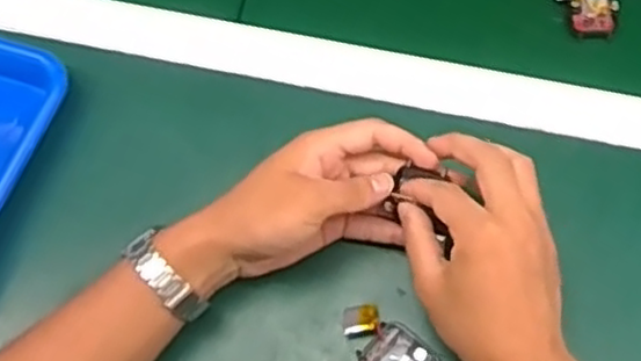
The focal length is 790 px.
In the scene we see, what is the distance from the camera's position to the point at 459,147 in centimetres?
45.5

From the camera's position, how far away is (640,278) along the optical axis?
1.648 feet

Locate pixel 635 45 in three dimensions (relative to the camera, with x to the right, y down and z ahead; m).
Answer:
(0.233, -0.099, 0.558)

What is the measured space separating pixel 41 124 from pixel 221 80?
0.398 feet

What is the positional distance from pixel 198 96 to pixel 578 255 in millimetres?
289

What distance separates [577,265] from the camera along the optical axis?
1.687ft

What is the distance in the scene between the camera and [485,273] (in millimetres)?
412

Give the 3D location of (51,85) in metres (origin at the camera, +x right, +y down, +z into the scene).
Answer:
(-0.176, -0.064, 0.557)

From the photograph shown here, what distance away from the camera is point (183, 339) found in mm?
506

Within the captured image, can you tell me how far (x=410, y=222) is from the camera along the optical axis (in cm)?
46.4

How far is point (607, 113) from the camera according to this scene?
0.547 metres

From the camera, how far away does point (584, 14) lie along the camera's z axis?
56.2 centimetres

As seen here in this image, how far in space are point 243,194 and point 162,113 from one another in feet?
0.468

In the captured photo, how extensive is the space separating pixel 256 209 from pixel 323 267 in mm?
82

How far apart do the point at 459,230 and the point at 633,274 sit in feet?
0.522

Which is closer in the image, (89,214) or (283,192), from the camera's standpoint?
(283,192)

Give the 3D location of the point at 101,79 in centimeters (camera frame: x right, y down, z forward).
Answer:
(-15.0, -7.1, 57.9)

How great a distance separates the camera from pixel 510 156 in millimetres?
446

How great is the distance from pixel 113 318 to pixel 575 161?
0.309m
